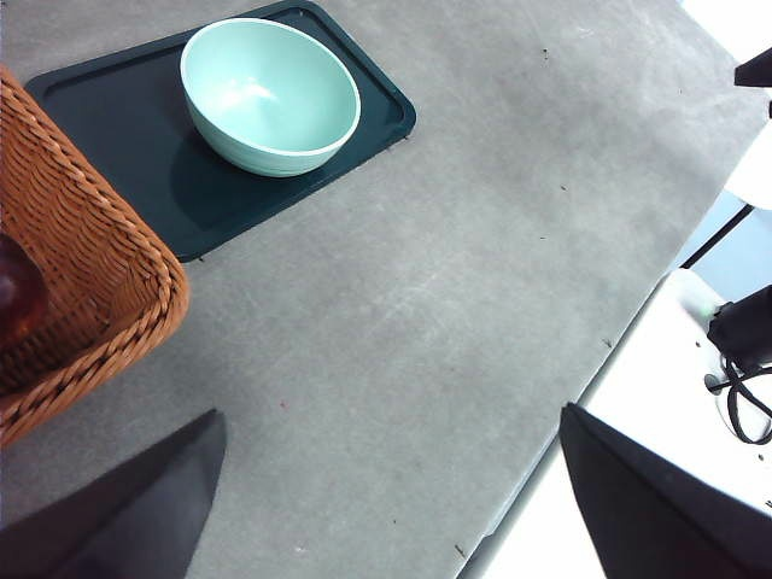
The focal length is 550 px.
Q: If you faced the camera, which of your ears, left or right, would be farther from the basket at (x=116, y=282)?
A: left
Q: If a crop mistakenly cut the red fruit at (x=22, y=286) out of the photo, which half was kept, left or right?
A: right
